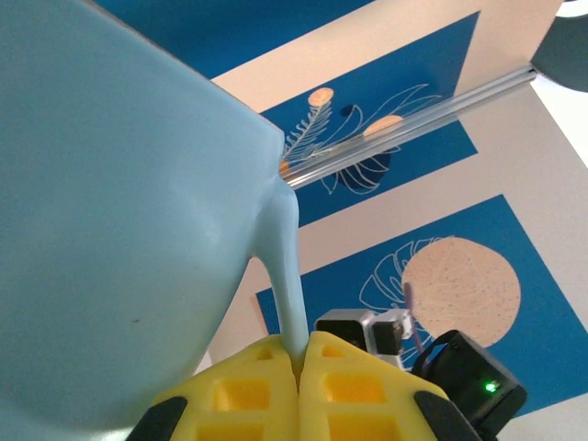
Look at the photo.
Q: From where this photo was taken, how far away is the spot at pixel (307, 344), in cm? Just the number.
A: 8.4
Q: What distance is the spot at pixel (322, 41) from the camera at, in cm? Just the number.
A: 56.3
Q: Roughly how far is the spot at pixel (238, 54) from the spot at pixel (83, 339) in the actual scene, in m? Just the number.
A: 0.533
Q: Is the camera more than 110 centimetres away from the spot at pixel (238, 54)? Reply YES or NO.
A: NO
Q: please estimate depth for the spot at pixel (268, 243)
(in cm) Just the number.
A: 8.5
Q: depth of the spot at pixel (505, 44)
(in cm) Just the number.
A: 73.4
